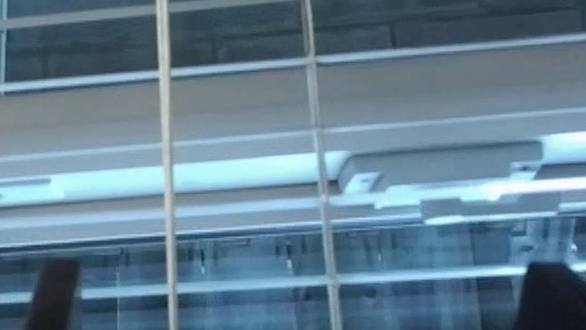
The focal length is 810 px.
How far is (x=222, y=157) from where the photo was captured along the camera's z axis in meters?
0.276

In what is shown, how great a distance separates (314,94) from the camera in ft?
0.848

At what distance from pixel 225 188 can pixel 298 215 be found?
30mm

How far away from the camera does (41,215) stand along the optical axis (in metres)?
0.298

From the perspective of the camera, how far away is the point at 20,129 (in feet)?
0.908

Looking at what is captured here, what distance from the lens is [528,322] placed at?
6.52 inches

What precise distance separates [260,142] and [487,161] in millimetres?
74

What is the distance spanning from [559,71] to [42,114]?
173 mm

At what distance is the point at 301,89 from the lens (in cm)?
28.5

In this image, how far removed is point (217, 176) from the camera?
0.953ft

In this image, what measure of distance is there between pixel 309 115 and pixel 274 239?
71 mm

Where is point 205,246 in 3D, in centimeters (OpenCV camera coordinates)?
(-3.5, 3.3, 32.5)

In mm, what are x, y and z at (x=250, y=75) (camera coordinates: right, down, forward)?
(-15, -31, 287)

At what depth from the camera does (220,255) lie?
1.069 ft

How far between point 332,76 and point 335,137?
0.073ft

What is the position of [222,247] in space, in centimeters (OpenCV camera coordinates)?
(-2.8, 3.3, 32.5)

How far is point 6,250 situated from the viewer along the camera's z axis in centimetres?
30.4
